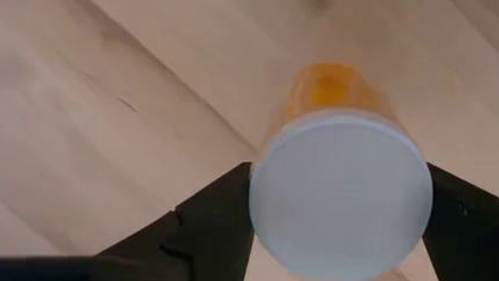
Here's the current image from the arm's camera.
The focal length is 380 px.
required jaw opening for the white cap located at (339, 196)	1.7 inches
